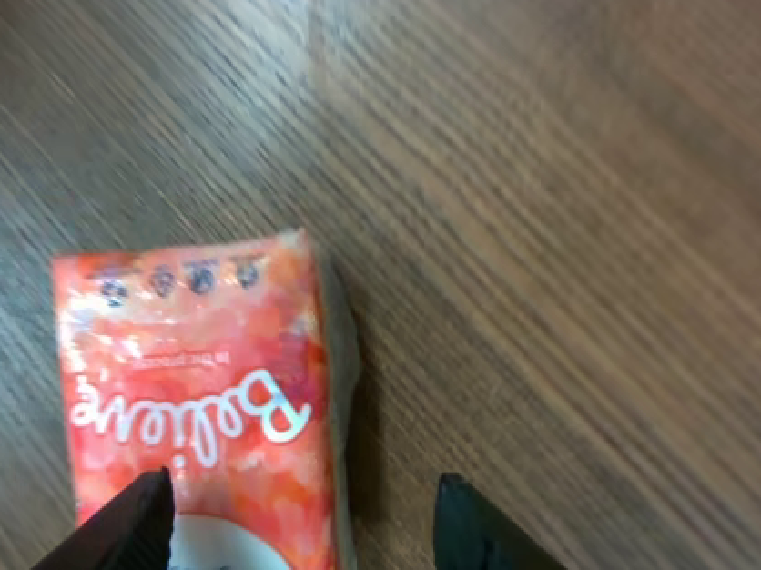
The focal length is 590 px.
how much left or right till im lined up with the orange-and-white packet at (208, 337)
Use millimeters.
Just about 15 millimetres left.
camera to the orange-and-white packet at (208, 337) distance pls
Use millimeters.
Its depth is about 94 millimetres.
